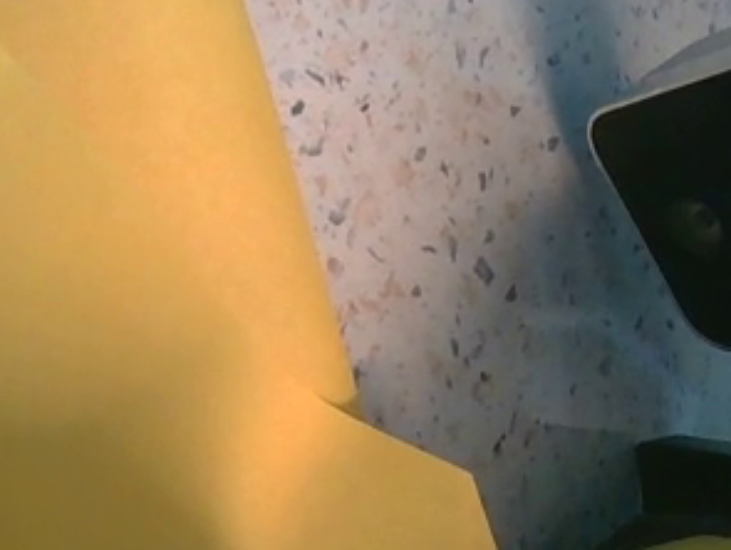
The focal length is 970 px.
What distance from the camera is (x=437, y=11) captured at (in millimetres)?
131

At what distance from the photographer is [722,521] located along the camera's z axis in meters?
0.14

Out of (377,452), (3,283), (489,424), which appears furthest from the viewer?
(489,424)

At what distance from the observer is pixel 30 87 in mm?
74

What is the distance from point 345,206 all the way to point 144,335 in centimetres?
3.9

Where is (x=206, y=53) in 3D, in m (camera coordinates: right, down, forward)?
(-0.015, -0.021, 0.093)

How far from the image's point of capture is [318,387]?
10.6 cm

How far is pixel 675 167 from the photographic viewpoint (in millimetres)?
138

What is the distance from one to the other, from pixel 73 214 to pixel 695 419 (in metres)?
0.15

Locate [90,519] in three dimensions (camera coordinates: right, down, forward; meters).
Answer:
(-0.023, 0.020, 0.077)

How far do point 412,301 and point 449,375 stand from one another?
1.3 cm

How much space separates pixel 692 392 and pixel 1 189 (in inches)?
6.15

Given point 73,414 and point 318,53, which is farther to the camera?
point 318,53

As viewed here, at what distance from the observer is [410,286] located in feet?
0.41

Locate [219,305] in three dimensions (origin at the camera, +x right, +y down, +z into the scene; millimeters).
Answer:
(-14, 3, 89)

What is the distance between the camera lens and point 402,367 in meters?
0.12

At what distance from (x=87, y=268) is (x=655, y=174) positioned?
0.299 feet

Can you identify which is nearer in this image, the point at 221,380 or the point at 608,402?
the point at 221,380

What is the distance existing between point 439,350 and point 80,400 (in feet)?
0.20

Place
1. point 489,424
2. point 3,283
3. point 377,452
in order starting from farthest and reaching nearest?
point 489,424 > point 377,452 > point 3,283

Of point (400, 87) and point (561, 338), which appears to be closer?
point (400, 87)

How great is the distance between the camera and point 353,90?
116 millimetres

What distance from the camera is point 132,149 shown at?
85 mm
